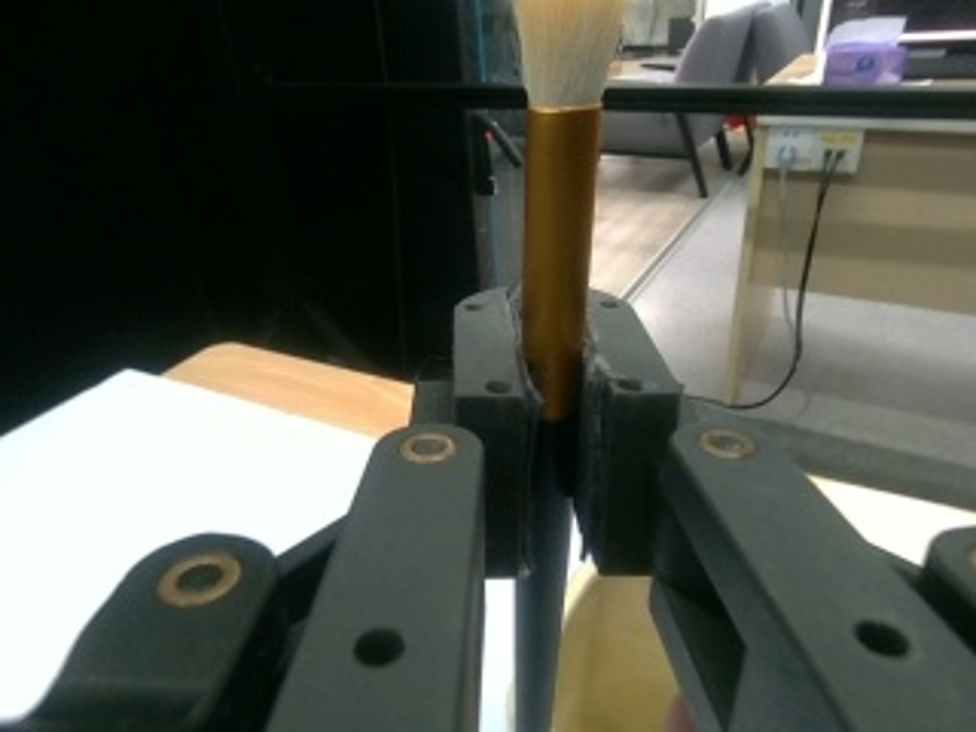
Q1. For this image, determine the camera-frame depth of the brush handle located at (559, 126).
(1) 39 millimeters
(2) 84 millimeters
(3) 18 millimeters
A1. 2

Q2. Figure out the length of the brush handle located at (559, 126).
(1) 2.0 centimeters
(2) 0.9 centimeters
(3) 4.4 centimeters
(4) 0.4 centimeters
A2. 3

